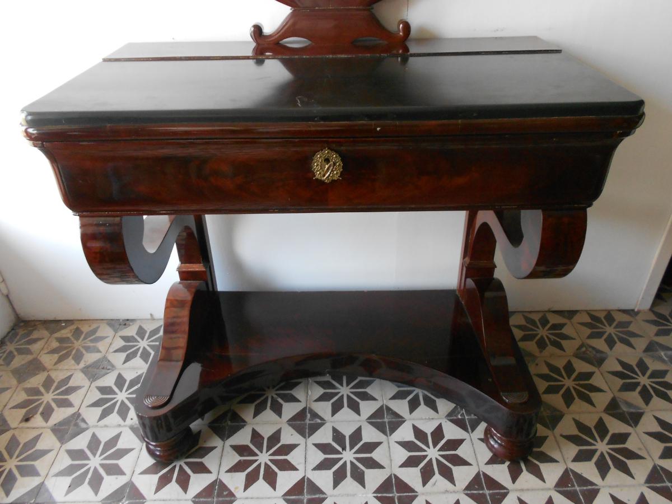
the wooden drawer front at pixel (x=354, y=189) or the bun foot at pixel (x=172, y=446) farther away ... the bun foot
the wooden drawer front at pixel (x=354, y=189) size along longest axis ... 0.99 meters
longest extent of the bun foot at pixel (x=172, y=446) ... 0.12 meters
